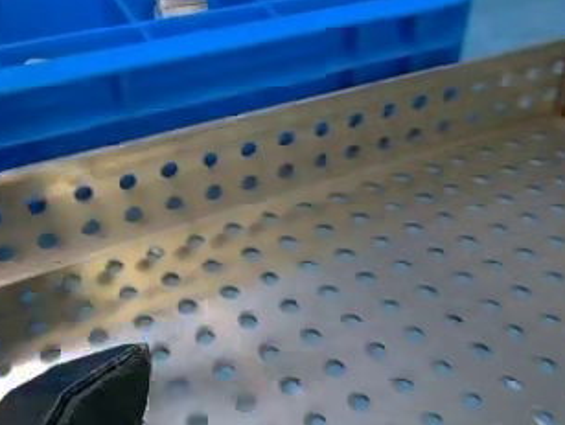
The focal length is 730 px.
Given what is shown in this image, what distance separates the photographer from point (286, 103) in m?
0.28

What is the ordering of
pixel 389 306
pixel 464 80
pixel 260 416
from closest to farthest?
pixel 260 416 → pixel 389 306 → pixel 464 80

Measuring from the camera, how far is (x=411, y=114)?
30.7 cm

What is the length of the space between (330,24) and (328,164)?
5.5 cm

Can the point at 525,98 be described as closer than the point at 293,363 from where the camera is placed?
No

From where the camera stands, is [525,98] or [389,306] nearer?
[389,306]

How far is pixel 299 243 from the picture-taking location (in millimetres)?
277

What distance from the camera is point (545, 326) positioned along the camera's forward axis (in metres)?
0.25

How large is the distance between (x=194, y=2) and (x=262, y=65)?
0.08 metres

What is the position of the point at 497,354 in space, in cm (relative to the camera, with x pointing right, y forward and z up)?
(7.1, 23.5, -4.7)

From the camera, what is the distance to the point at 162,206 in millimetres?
273

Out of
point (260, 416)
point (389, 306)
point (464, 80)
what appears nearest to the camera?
point (260, 416)

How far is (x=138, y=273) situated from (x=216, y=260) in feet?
0.09

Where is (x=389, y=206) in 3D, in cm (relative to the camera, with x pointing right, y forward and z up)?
(4.4, 29.8, 0.2)

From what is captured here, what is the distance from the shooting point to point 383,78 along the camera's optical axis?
31.2 centimetres

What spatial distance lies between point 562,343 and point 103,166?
0.17 m

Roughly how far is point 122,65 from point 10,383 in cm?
10.9

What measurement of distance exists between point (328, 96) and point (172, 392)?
12.6cm

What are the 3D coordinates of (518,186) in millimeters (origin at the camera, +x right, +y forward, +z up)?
(100, 307, 10)

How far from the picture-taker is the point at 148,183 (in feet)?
0.87

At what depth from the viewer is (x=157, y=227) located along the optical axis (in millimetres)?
278

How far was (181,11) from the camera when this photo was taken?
336mm

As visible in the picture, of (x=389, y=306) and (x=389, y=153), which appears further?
(x=389, y=153)
